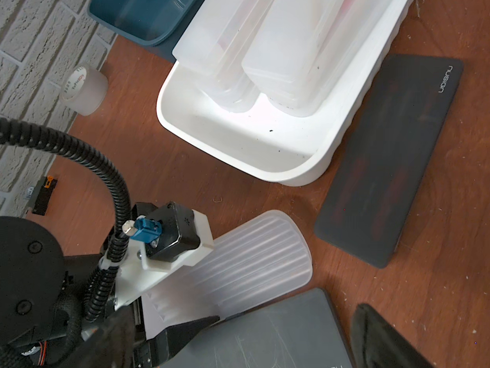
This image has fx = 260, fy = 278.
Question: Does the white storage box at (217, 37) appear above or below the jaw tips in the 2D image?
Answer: In the 2D image, the white storage box at (217, 37) is above the jaw tips.

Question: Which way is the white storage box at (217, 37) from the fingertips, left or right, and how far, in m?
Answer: 0.034 m left, more or less.

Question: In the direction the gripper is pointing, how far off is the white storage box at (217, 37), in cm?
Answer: Estimated 26.8 cm.

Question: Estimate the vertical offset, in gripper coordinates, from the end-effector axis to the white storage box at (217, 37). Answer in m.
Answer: It's 0.081 m up in the gripper's frame.

